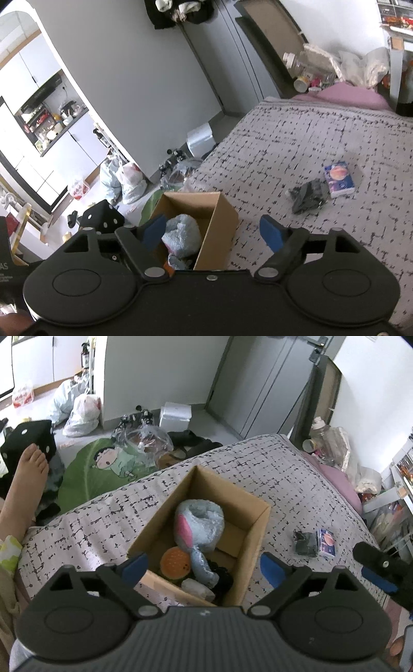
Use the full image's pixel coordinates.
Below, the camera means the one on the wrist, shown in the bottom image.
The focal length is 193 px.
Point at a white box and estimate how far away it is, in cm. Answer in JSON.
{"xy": [176, 416], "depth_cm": 111.8}
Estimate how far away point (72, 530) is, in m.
0.28
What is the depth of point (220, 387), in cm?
131.3
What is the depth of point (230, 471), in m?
0.46
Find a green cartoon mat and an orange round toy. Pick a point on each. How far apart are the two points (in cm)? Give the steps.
Green cartoon mat: at (103, 465), depth ≈ 90.6 cm
Orange round toy: at (176, 566), depth ≈ 27.4 cm
Difference across the image ≈ 58.7 cm
Depth difference = 90.6 - 27.4 = 63.2 cm
Total distance = √(difference across the image² + depth difference²) = √(58.7² + 63.2²) = 86.3 cm
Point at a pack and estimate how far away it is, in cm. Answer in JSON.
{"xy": [326, 545], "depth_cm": 38.7}
